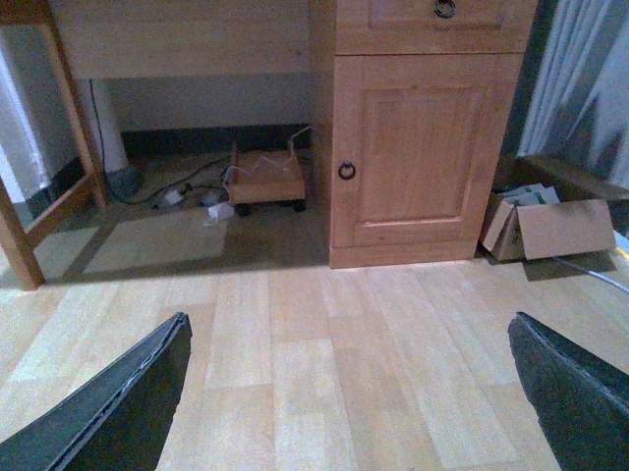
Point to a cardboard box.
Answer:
[555, 231]

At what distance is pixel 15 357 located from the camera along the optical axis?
80.1 cm

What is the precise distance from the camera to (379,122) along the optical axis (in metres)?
0.895

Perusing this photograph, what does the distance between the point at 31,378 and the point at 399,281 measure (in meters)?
0.826

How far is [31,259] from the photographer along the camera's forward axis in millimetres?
1002

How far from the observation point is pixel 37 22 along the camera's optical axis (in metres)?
1.022

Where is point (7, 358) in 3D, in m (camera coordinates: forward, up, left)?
(0.799, -0.245, 0.633)

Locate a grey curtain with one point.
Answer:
[580, 79]

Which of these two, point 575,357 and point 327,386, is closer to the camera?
point 575,357

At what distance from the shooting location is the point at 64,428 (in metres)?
0.063

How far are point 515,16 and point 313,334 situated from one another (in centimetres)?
79.9

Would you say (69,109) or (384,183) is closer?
(384,183)

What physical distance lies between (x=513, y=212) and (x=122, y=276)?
1.032 metres

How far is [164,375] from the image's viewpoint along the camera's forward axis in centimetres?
8.5

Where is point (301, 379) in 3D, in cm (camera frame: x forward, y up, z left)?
(75.1, -26.8, 2.6)

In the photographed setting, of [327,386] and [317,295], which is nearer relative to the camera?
[327,386]

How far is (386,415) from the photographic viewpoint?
68.3cm

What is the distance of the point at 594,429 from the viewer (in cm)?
7.4

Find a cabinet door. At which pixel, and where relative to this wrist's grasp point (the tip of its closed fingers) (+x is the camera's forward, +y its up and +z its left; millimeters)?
(418, 158), offset (848, 221, -243)

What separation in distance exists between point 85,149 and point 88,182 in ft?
0.364
